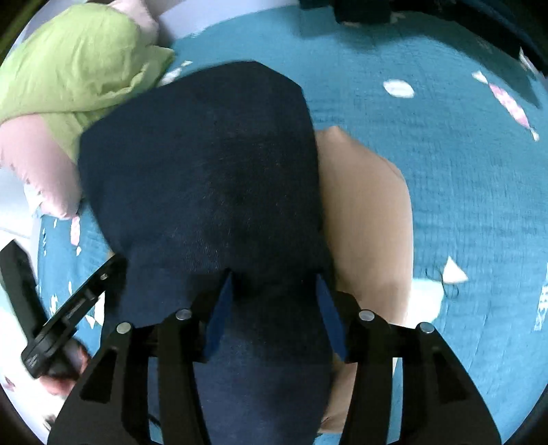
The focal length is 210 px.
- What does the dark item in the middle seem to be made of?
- Woven fabric
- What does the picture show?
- A black gripper is over dark and tan folded cloth items lying on a blue patterned cover, with green and pink fabric at the upper left.
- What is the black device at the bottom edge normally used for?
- Gripping and picking up objects
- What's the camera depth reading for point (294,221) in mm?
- Approximately 123 mm.
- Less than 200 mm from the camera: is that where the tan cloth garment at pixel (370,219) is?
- Yep.
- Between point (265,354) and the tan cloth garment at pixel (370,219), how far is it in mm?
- Approximately 103 mm.
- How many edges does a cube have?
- Twelve edges
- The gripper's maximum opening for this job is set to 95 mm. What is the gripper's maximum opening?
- The maximum opening is 95 mm.
